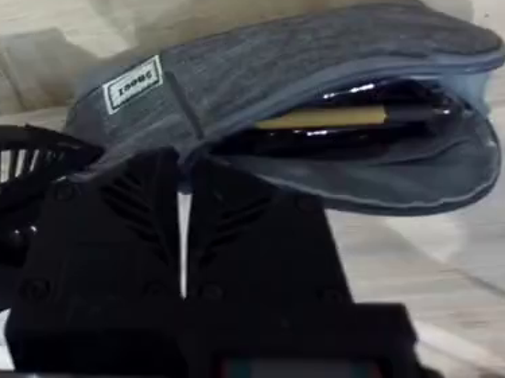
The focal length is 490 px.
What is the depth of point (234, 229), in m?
0.134
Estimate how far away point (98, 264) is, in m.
0.120
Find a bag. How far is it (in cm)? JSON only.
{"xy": [181, 101], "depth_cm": 23.4}
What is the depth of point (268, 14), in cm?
28.0
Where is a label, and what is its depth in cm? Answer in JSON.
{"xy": [139, 81], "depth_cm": 25.9}
